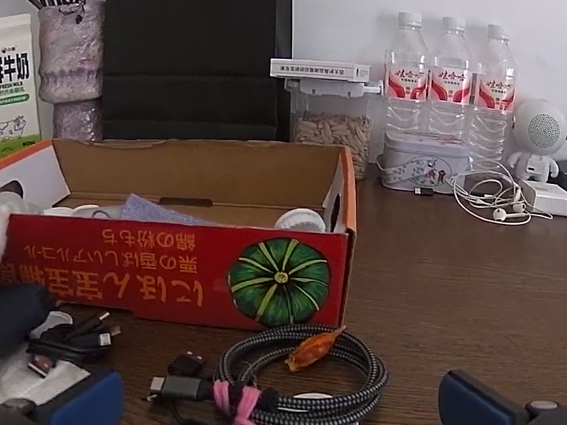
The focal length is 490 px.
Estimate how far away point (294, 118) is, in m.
0.615
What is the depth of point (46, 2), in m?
0.591
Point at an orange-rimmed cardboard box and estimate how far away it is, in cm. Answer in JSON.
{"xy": [239, 272], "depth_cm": 28.1}
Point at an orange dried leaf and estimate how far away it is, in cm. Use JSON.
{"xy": [312, 348], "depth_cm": 26.6}
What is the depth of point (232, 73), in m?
0.591
